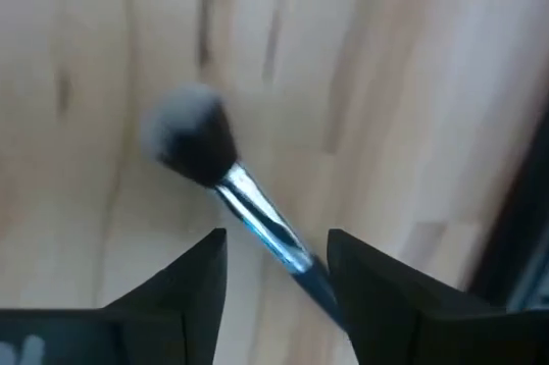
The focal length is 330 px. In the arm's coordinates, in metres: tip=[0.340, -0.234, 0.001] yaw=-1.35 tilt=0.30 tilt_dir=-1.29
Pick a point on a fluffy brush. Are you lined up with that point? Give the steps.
Fluffy brush: at (225, 171)
Going straight down, the gripper lands at: (269, 229)
Gap right in the picture ≈ -0.016 m
Gap up in the picture ≈ 0.022 m
Picture right, in the arm's axes = (cos(yaw), sin(yaw)) = (cos(-1.35), sin(-1.35)) = (0.219, -0.976)
Picture up, in the arm's axes = (-sin(yaw), cos(yaw)) = (0.976, 0.219)
Move = gap right × picture right + gap up × picture up = -0.016 × (0.219, -0.976) + 0.022 × (0.976, 0.219) = (0.018, 0.020) m
Goal = tip + move = (0.340, -0.234) + (0.018, 0.020) = (0.358, -0.214) m
Distance to move = √(0.018² + 0.020²) = 0.027 m
Lined up (within 0.02 m)? 0.027 ≥ 0.02, so no
